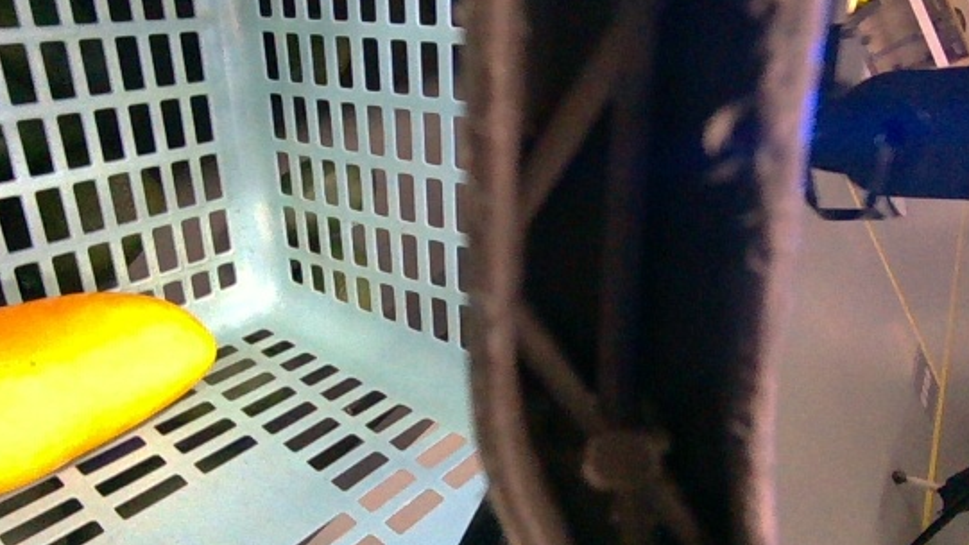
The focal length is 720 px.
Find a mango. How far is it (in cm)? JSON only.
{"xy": [67, 384], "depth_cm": 24.6}
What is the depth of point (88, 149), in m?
0.279
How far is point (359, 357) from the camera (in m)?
0.322
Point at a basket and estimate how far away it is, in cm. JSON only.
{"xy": [337, 88], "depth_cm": 29.8}
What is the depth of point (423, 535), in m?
0.242
